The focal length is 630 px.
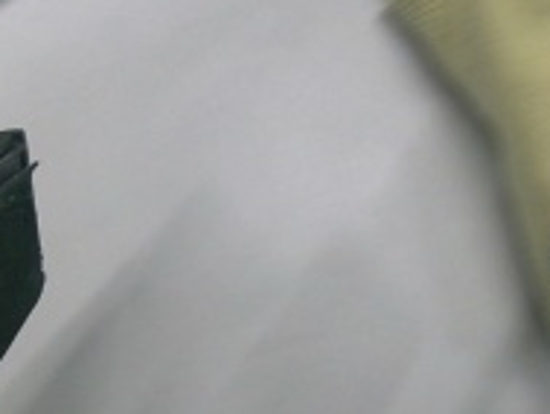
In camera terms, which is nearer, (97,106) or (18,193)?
(18,193)

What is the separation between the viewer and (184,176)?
0.133 meters

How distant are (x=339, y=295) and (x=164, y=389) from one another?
37mm

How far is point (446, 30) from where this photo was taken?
13.8 centimetres

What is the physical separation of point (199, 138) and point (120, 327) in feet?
0.144

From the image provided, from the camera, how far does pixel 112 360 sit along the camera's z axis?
0.117m

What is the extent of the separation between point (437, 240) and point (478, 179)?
0.018 m

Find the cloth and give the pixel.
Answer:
[539,80]

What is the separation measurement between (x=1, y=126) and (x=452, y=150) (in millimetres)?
100

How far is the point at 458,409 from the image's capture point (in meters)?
0.117

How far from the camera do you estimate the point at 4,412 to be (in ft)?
0.367

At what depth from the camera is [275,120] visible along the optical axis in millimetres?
140

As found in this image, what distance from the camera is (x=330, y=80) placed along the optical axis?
0.478ft

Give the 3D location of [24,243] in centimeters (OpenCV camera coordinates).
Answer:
(-3.4, 0.5, 8.3)

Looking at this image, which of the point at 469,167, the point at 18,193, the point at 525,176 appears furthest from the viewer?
the point at 469,167

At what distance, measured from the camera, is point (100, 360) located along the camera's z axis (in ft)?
0.383

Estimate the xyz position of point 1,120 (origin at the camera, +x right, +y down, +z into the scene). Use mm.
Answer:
(-61, -19, 136)

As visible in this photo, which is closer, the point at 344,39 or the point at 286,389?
the point at 286,389
